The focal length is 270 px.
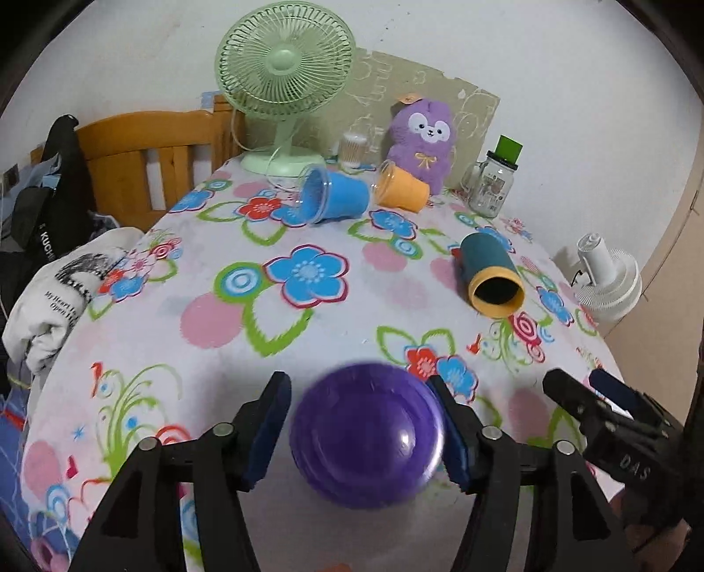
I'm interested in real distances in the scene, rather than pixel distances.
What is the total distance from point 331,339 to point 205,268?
0.481ft

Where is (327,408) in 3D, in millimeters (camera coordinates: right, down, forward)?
(-10, 38, 97)

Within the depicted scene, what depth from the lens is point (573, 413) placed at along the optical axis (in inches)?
4.25

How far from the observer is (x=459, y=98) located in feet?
1.467

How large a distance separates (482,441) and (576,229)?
3.218 ft

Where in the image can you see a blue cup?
[337, 196]

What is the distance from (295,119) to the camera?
16.25 inches

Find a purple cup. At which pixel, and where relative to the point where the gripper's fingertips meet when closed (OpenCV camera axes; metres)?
[368, 434], offset (0.005, 0.011, -0.040)

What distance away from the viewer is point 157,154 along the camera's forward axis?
1.583 feet

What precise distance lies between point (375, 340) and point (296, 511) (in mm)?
145

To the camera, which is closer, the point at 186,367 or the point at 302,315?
the point at 186,367

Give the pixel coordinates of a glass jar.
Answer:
[491,185]

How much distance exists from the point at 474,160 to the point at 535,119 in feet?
0.742

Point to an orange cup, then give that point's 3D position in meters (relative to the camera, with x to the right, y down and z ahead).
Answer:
[403, 187], at (0.074, -0.183, 0.381)

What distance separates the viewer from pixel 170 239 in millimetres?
257

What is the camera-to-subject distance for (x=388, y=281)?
28.1 centimetres

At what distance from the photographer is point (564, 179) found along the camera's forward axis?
553mm

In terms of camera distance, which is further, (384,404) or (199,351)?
(199,351)

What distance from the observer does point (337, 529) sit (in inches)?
4.60

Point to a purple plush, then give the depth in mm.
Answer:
(423, 139), 453 mm

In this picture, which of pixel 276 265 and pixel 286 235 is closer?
pixel 276 265

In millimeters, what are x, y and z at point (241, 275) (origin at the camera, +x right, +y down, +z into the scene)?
(-108, -31, 242)

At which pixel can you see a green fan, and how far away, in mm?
(282, 79), 281 mm
